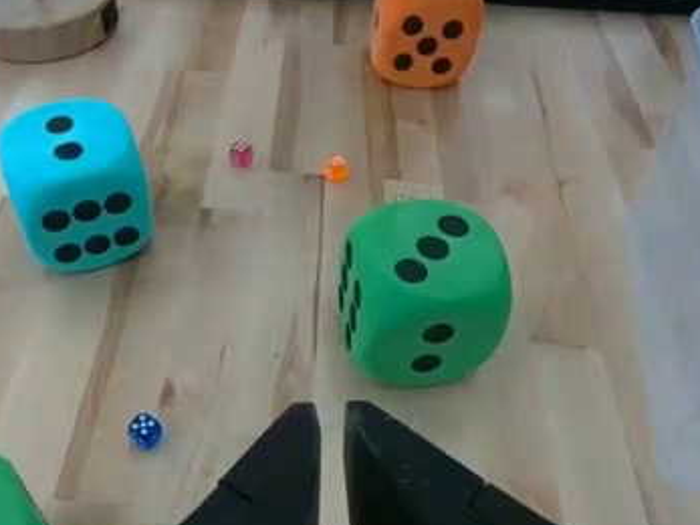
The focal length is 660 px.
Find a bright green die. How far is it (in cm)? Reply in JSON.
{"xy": [422, 257], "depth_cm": 33.7}
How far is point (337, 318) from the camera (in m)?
0.41
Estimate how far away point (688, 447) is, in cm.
36.0
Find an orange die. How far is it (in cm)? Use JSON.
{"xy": [426, 21], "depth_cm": 51.7}
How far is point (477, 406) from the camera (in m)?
0.37
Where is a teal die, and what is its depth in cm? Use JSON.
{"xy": [69, 150], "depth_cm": 38.7}
